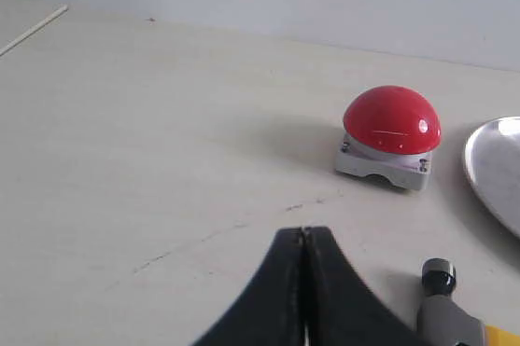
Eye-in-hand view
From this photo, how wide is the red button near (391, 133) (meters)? 0.088 m.
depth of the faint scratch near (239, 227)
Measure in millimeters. 364 mm.
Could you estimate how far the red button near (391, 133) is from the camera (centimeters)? 40.7 cm.
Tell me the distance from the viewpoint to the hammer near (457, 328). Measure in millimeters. 279 mm.
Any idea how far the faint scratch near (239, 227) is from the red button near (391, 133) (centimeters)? 15.6 cm.
